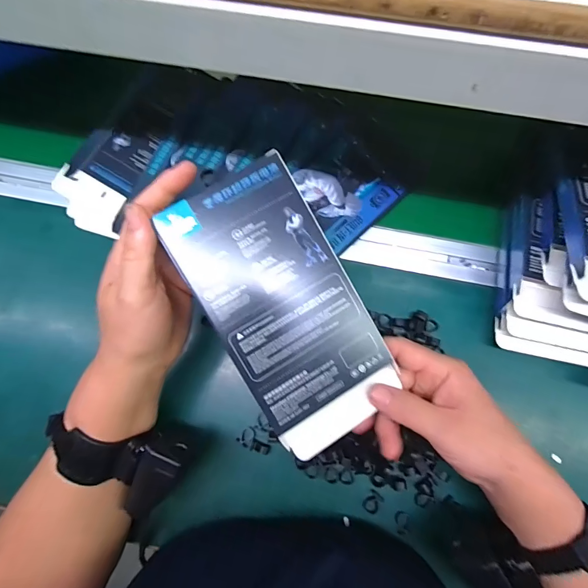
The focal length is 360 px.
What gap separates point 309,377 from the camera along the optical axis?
239 millimetres

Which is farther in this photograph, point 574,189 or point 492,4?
point 574,189

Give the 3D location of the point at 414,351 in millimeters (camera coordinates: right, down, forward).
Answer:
(89, 43, 265)

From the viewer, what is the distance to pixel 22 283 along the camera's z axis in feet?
1.272

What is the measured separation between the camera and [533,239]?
11.93 inches

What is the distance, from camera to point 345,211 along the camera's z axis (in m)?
0.362

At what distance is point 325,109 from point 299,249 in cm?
21.9

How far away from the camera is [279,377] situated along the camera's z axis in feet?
0.775

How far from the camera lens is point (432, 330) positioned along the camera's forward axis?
0.346m

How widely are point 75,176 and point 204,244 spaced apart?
0.209 metres

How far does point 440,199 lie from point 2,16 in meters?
0.550

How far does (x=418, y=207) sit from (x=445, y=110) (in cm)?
11.0

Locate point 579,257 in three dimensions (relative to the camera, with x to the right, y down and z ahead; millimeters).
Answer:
(200, -26, 250)

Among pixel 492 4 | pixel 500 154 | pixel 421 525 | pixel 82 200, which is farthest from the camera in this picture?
pixel 500 154

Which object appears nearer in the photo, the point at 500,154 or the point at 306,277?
the point at 306,277

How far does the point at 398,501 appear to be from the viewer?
316 mm

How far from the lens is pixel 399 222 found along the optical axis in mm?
459

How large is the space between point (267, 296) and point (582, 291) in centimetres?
22.2

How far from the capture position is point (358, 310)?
24.6 cm

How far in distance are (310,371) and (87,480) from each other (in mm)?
175

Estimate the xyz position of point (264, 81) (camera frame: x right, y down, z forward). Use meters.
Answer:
(-0.032, -0.229, 0.385)

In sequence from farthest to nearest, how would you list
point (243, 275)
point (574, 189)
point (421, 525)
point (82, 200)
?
point (82, 200), point (421, 525), point (574, 189), point (243, 275)

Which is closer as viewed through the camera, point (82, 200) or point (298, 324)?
point (298, 324)
